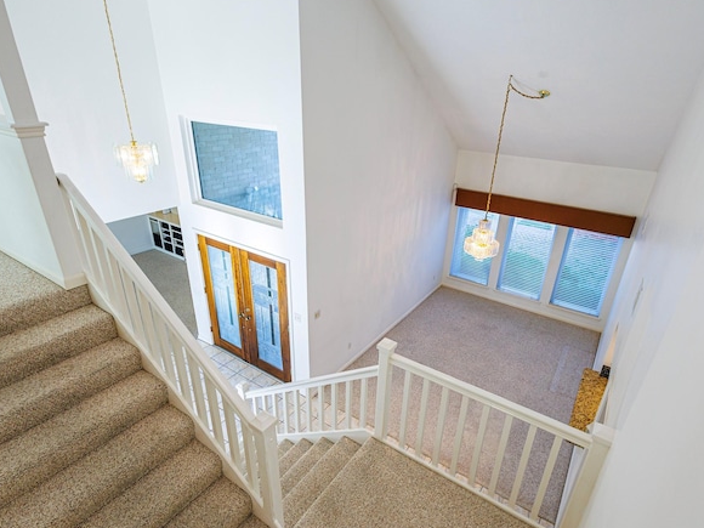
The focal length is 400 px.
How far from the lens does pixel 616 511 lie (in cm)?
150

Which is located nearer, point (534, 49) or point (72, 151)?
point (534, 49)

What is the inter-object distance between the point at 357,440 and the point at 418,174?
3.96 meters

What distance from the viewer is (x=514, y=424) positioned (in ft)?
15.3

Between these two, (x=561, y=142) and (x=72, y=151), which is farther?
(x=561, y=142)

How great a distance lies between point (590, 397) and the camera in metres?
3.97

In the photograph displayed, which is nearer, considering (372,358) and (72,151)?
(72,151)

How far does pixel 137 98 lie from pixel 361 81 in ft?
8.55

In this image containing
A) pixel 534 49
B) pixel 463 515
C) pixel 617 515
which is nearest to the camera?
pixel 617 515

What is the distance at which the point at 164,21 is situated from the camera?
14.3 ft

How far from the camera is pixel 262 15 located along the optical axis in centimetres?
365

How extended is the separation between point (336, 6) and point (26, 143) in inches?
111

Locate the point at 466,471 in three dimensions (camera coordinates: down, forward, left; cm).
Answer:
(211, 403, -117)

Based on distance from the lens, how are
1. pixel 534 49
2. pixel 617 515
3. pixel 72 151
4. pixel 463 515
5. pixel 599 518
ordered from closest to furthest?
pixel 617 515
pixel 599 518
pixel 463 515
pixel 534 49
pixel 72 151

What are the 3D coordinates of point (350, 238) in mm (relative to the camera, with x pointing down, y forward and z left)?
(-306, 4914, 17)

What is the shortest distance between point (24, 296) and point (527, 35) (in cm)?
436

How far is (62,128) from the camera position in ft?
14.3

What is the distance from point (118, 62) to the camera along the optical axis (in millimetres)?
4466

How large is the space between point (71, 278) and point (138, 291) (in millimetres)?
533

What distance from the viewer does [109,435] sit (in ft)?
7.17

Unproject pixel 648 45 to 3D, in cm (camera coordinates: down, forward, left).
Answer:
(-182, 333, -247)

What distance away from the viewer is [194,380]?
229cm

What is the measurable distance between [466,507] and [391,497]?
49 centimetres
